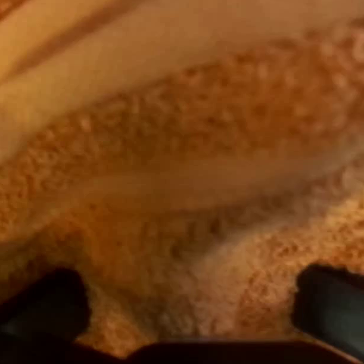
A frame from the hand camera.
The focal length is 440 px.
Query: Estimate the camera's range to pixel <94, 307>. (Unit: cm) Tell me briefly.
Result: 12.7 cm or so.
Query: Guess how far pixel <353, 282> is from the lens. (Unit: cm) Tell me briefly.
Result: Depth: 12.5 cm.
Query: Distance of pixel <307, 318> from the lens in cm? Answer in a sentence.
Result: That's 13.0 cm.
